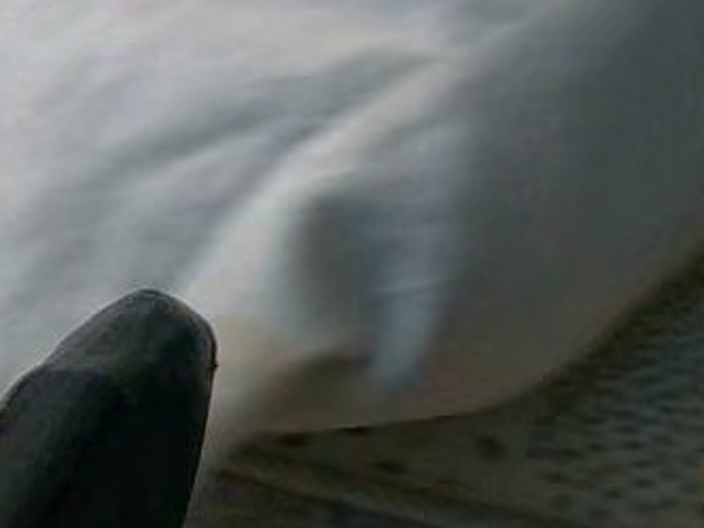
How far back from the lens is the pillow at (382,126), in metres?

0.121

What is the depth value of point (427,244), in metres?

0.118

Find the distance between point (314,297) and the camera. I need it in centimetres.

11.4

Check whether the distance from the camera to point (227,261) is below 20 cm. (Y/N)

Y

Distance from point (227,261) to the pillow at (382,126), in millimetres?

28

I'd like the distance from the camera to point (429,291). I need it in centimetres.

11.9

